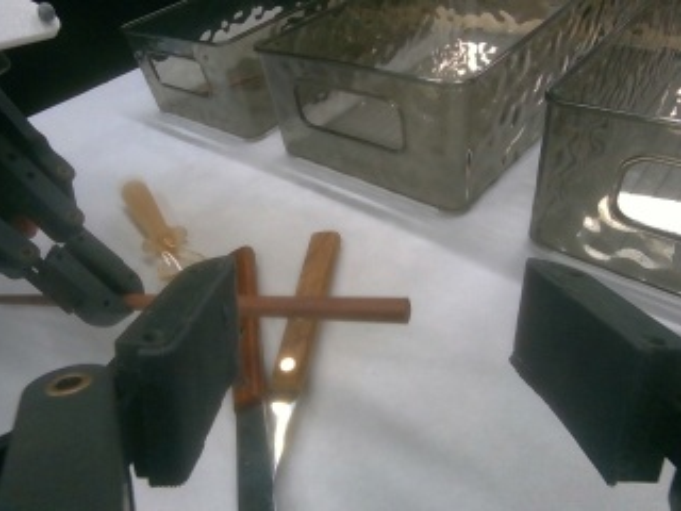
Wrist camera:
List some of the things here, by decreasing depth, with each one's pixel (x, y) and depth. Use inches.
clear gray plastic bin: [198, 60], 13.4 in
clear gray plastic bin: [426, 101], 8.7 in
wooden handled knife: [288, 380], 7.3 in
wooden handled knife: [254, 454], 6.5 in

